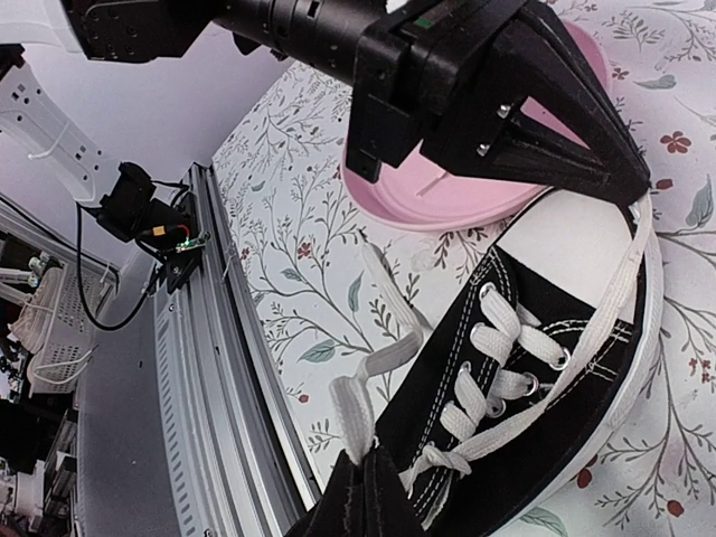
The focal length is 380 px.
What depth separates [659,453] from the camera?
0.347 ft

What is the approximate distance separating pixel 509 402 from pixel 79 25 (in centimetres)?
26.9

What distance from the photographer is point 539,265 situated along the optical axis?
5.44 inches

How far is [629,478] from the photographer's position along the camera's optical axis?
0.358 ft

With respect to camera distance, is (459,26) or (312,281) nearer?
(459,26)

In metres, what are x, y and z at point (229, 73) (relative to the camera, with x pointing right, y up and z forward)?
(-0.230, 0.343, 0.593)

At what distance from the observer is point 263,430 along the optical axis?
0.251 m

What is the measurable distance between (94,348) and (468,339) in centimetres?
77.0

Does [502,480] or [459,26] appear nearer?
[459,26]

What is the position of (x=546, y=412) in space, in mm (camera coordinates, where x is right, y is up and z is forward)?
(69, -54, 123)

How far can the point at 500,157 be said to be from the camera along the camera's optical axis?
135mm

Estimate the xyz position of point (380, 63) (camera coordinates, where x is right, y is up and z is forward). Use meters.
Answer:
(0.006, 0.054, 0.091)

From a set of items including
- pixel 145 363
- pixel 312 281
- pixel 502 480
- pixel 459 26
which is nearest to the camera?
pixel 459 26

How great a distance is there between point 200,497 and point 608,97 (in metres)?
0.363

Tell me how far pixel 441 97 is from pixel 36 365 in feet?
2.832

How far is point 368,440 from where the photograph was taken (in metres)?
0.085

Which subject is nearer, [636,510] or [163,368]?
[636,510]

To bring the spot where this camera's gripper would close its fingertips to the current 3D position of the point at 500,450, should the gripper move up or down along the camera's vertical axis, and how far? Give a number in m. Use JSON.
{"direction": "down", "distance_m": 0.019}

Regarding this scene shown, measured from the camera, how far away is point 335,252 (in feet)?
0.923

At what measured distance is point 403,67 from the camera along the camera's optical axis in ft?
0.300

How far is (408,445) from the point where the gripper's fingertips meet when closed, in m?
0.059

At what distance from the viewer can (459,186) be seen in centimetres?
22.7

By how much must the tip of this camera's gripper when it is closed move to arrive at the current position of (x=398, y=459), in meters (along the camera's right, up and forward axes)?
(0.015, -0.027, 0.050)

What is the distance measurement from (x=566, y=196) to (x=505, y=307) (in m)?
0.055

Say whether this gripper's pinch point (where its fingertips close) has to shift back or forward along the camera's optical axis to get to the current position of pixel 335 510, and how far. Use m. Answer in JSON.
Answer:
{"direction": "back", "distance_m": 0.030}

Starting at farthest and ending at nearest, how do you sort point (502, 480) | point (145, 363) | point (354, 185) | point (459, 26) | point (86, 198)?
point (145, 363)
point (86, 198)
point (354, 185)
point (502, 480)
point (459, 26)

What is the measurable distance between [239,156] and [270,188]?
15.2 cm
